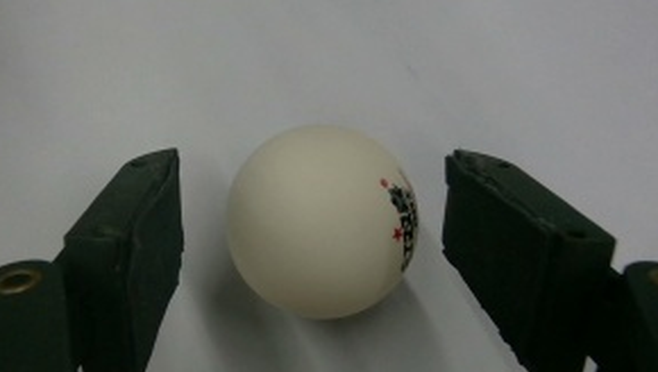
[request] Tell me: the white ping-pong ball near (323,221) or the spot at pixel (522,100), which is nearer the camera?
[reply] The white ping-pong ball near (323,221)
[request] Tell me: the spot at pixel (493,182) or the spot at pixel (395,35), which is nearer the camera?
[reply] The spot at pixel (493,182)
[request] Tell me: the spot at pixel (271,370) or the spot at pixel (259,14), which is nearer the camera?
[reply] The spot at pixel (271,370)
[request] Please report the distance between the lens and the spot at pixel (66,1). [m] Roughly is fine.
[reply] 0.14m
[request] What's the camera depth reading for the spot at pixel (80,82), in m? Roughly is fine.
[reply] 0.13m
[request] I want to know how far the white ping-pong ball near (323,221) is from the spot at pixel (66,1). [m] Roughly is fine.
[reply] 0.12m
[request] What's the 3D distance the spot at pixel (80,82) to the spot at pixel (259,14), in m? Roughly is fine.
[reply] 0.06m
